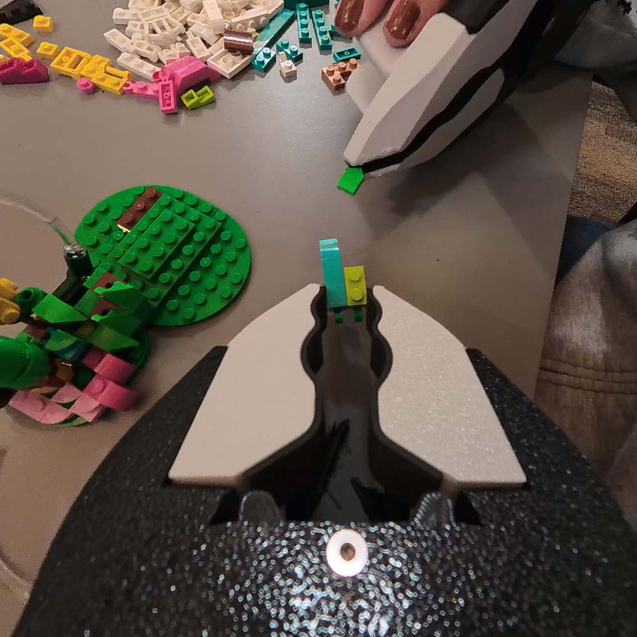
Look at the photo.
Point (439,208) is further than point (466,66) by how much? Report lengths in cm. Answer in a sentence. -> It's 5.9cm deeper.
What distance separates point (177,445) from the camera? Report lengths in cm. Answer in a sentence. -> It's 7.1cm away.
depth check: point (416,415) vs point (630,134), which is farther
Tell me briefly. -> Probably point (630,134).
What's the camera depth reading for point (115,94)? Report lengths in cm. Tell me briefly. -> Looks like 19.6cm.
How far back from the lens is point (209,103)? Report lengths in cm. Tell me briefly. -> Around 19.6cm.
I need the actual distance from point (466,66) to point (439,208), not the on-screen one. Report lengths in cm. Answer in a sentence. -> I'd say 6.9cm.
